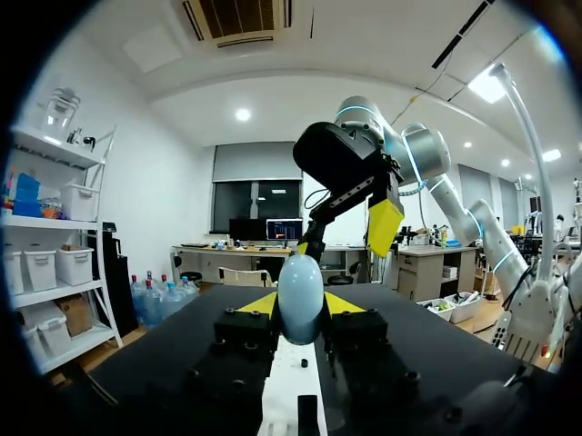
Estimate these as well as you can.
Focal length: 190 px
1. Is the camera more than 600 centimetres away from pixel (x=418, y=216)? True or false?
False.
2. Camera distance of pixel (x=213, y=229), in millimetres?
The depth is 3040 millimetres.
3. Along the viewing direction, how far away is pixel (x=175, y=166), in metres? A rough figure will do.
2.29 metres from the camera.
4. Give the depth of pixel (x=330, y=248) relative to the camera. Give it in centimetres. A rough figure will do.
246 centimetres.
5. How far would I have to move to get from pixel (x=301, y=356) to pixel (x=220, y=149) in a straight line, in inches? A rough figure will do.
140 inches
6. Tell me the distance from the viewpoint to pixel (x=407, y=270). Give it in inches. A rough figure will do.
Roughly 67 inches from the viewpoint.
